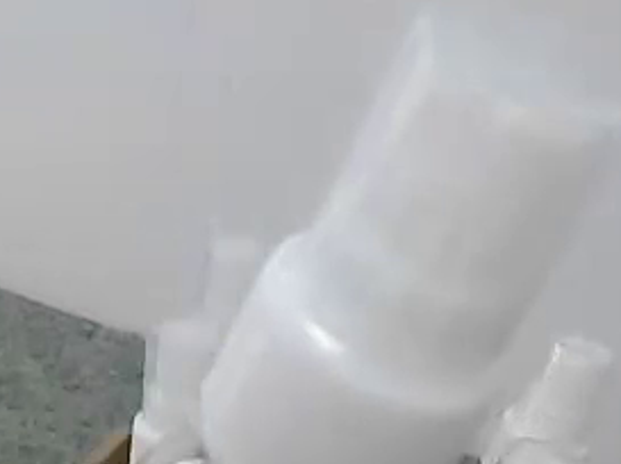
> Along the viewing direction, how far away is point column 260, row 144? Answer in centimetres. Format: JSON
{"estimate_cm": 40.6}
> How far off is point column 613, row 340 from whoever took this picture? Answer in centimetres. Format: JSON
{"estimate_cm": 40.0}
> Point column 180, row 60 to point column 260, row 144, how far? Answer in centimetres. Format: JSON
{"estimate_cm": 4.5}
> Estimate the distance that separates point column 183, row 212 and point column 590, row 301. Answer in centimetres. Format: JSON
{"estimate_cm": 16.5}
